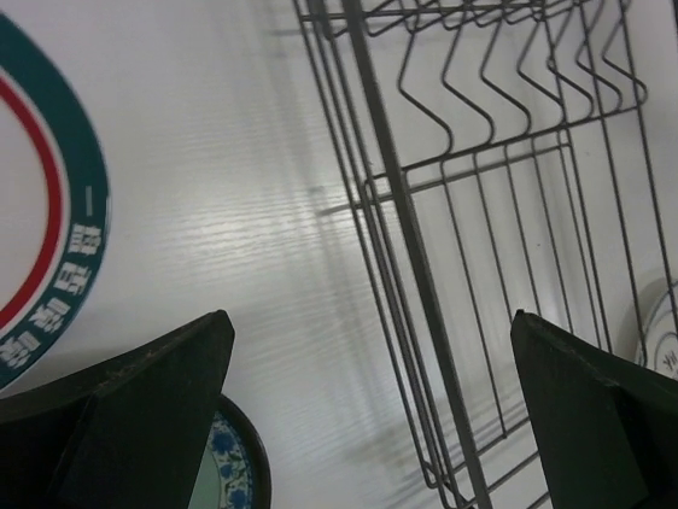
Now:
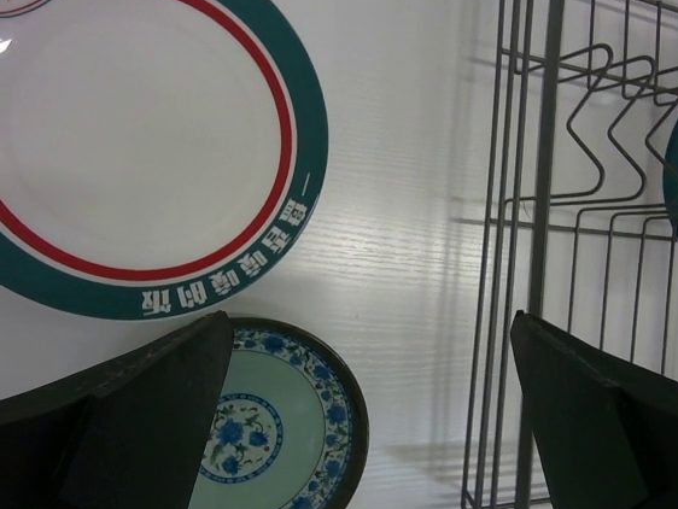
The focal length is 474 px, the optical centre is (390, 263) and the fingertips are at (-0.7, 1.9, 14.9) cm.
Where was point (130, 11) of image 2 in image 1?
out of view
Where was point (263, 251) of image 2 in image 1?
[60, 296]
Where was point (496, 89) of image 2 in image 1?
[310, 58]
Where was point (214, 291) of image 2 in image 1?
[7, 365]
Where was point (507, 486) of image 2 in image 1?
[454, 444]
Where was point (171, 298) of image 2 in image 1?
out of view
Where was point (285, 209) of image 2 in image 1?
[72, 238]
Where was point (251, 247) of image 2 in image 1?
[43, 297]
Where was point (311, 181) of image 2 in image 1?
[95, 195]
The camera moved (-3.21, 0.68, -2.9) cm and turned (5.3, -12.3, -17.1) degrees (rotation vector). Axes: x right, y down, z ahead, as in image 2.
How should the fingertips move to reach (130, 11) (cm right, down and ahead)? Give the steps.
In image 1: out of view, so can't triangulate
Depth ~ 25.0 cm
Right of the camera ~ -13.9 cm
Down from the camera ~ -13.5 cm
From the fingertips = (right, down, depth) - fingertips = (-13.9, -13.5, 25.0) - (-0.7, 1.9, 14.9) = (-13.2, -15.4, 10.1) cm
Between the fingers? no
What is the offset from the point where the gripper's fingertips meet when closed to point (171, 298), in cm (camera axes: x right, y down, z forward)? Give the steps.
In image 1: out of view, so can't triangulate
Depth ~ 25.2 cm
Right of the camera = (x - centre x) * depth / focal length = (171 - 390) * 25.2 / 474 = -11.6 cm
Down from the camera = (y - centre y) * depth / focal length = (298 - 263) * 25.2 / 474 = 1.9 cm
From the fingertips = (right, down, depth) - fingertips = (-11.6, 1.9, 25.2) - (-0.7, 1.9, 14.9) = (-10.9, 0.0, 10.3) cm
Between the fingers? no
